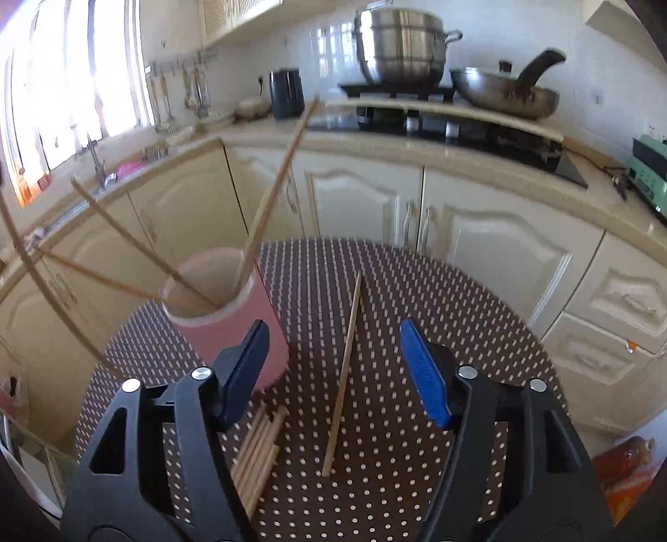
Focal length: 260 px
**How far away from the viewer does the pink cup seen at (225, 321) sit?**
154 mm.

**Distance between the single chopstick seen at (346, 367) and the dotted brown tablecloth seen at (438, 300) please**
132 mm.

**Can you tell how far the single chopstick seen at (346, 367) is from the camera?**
228 mm.

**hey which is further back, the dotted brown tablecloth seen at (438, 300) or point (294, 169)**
Point (294, 169).

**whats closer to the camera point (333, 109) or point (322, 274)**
Point (322, 274).

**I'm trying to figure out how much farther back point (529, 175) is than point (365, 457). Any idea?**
190 mm.

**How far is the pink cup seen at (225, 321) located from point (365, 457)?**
151 mm.

